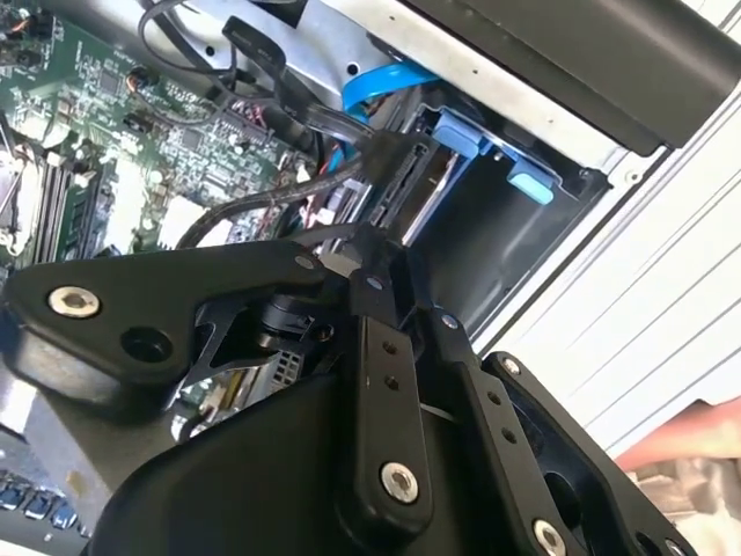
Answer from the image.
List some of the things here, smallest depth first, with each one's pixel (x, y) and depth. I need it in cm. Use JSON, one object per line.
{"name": "black cable", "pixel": [292, 95], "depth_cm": 13.3}
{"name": "blue flat cable", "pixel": [382, 80], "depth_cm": 14.5}
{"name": "blue plastic latch", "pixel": [453, 133], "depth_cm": 15.2}
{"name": "blue plastic latch", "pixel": [537, 184], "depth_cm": 15.6}
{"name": "black cable", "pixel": [318, 147], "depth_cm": 28.2}
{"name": "black cable", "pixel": [290, 220], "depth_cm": 28.3}
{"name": "black cable", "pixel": [174, 121], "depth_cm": 29.7}
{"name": "green circuit board", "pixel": [154, 177], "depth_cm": 31.8}

